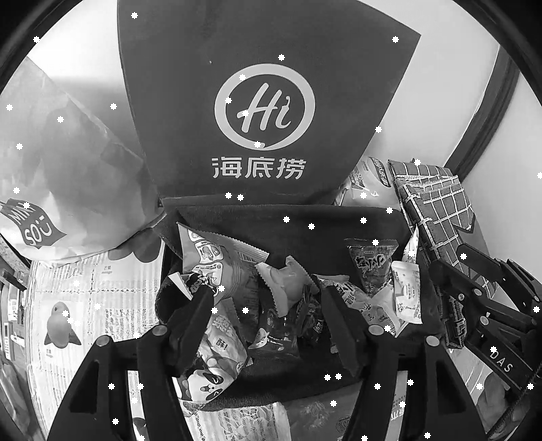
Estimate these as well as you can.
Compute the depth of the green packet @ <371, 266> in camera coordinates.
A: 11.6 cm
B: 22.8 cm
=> B
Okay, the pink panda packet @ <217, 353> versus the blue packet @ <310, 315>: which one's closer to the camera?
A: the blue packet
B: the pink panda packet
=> B
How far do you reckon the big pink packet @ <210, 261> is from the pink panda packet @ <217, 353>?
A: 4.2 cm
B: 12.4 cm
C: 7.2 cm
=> C
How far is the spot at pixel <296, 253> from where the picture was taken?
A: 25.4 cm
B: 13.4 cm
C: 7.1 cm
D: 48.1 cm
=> A
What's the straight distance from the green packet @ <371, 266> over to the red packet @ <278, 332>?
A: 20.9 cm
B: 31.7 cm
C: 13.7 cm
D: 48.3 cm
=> C
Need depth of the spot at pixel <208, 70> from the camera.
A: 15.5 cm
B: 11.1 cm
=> B
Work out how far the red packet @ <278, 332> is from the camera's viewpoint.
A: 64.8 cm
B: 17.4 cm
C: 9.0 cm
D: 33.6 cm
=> B
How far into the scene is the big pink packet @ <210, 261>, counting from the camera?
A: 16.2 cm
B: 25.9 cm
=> A
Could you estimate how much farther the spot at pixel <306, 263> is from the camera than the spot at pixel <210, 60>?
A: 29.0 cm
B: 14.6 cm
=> B
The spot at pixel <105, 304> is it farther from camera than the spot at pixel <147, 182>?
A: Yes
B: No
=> B
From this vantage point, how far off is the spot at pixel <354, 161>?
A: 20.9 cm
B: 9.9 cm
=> A
